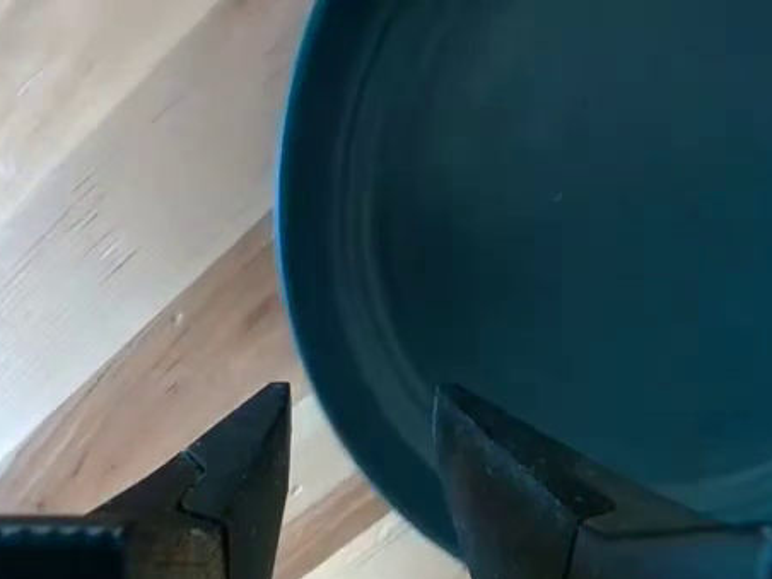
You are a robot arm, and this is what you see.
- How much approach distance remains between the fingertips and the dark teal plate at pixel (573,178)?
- ~3.9 cm.
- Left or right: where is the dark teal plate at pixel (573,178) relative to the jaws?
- Right.
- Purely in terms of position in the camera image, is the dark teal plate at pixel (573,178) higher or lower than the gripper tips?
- Higher.
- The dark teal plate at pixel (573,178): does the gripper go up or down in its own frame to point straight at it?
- Up.
